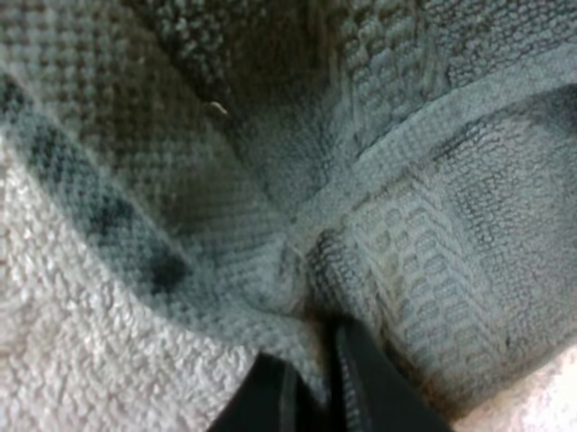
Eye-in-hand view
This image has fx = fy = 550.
1. Please compute the straight-line distance between the surface at (20, 402) and the surface at (22, 382). (in meters) Return JSON.
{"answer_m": 0.004}
2. Quick one: depth of the surface at (20, 402) in meters? Return JSON.
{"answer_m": 0.103}
3. What depth does the camera see the surface at (22, 382) at in meters? Return JSON.
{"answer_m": 0.102}
4. Compute the depth of the surface at (5, 149) in camera coordinates. (in meters) Return JSON.
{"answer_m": 0.088}
